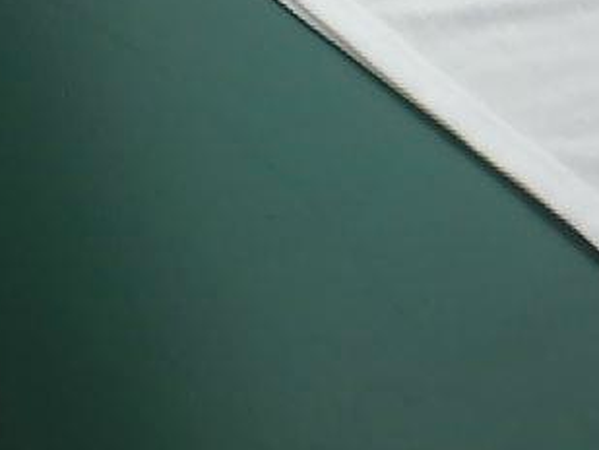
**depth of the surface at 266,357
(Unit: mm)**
Estimated at 368 mm.

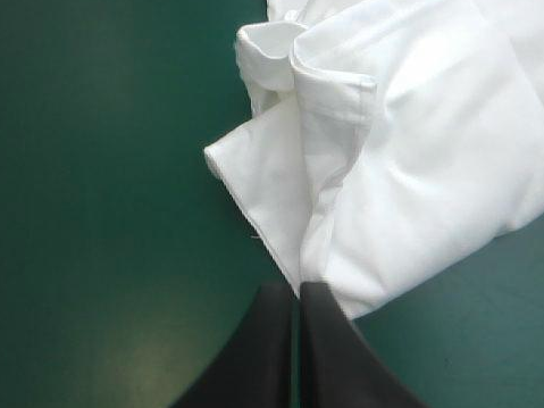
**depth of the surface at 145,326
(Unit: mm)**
Estimated at 348 mm.

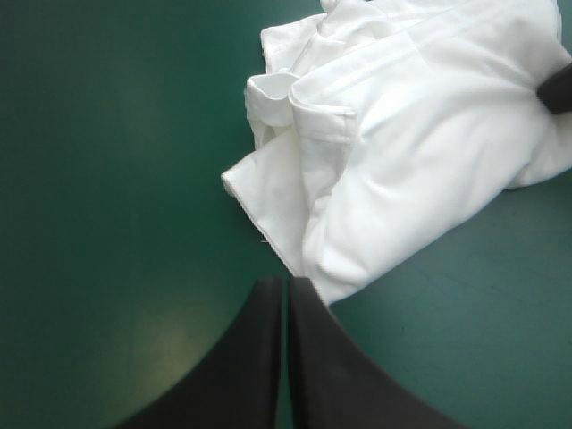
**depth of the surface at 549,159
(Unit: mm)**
Estimated at 319 mm.

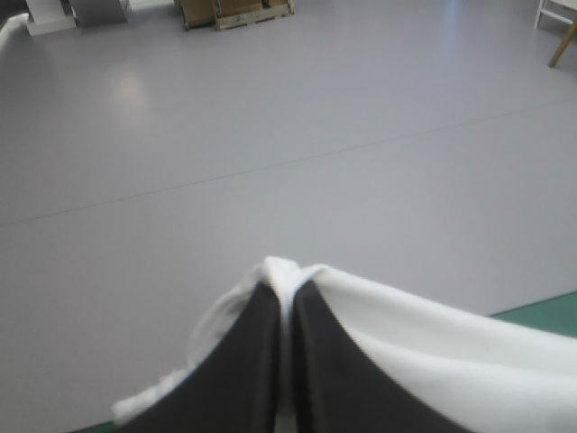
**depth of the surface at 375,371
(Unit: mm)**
Estimated at 76 mm.

